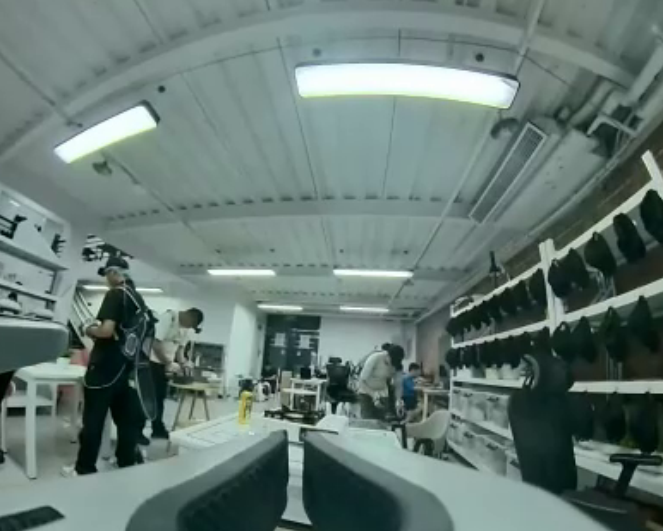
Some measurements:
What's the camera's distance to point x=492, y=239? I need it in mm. 3663 millimetres.
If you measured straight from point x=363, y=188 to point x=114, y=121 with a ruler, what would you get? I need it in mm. 2395 millimetres.
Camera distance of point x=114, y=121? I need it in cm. 140.5 centimetres.
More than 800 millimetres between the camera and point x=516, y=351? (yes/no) Yes.
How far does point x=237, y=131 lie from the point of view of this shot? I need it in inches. 83.0 inches.
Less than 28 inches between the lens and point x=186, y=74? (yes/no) No.
